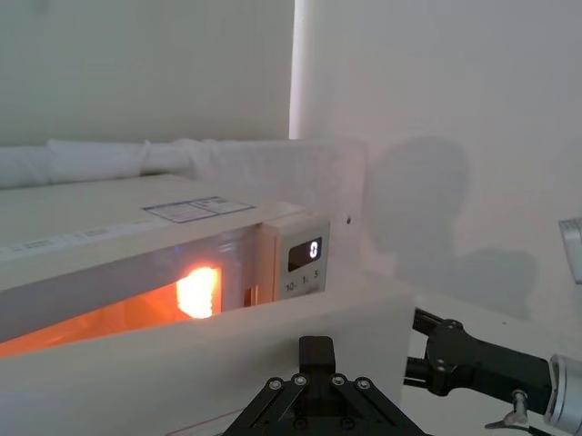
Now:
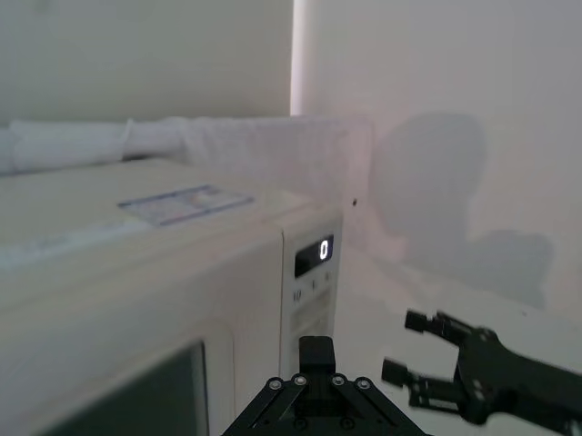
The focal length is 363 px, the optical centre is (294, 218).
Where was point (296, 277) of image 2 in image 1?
[289, 271]
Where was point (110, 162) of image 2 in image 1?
[129, 176]
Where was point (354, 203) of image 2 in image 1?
[348, 221]
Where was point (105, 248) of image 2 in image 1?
[137, 238]
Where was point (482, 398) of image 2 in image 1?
[443, 370]
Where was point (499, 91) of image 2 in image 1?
[479, 119]
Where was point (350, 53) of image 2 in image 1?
[345, 83]
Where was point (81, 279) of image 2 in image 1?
[123, 256]
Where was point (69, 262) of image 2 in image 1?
[112, 246]
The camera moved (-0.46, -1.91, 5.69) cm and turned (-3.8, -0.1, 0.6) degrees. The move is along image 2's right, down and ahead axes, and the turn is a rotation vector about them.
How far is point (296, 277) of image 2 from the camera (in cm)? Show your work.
Same point in image 1: (289, 271)
Lens distortion: small
Without the rotation = (289, 271) rotated by (3.8, 0.1, -0.6) degrees = (290, 247)
Disparity in y = 247 - 277 = -30 px
Pixels from centre = 247 - 218 = 29 px
Depth = (focal length * move down - pixels from centre * move ahead) / disparity = (363 * (-1.91) - 29 * 5.69) / (-30) = (-693.33 - 165.01) / (-30) = -858.34 / (-30) = 28.6 cm
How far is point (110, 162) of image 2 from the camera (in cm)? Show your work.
Same point in image 1: (129, 176)
Lens distortion: small
Without the rotation = (129, 176) rotated by (3.8, 0.1, -0.6) degrees = (128, 153)
Disparity in x = 128 - 110 = 18 px
Pixels from centre = 128 - 294 = -166 px
Depth = (focal length * move right - pixels from centre * move ahead) / disparity = (363 * (-0.46) - (-166) * 5.69) / 18 = (-166.98 - (-944.54)) / 18 = 777.56 / 18 = 43.2 cm
